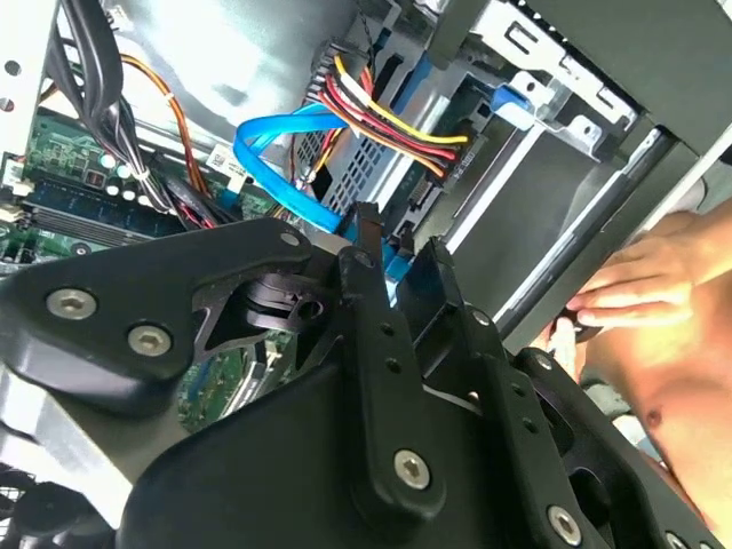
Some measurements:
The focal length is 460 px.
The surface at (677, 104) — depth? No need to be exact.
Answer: 17 centimeters
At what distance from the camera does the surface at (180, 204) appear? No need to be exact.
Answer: 24 centimeters
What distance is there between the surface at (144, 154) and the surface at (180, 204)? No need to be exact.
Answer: 3 centimeters
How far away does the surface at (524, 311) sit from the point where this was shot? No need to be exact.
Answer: 21 centimeters
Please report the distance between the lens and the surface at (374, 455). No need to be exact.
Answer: 6 centimeters
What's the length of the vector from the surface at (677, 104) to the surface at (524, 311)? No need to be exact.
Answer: 10 centimeters
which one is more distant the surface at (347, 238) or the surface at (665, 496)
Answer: The surface at (347, 238)
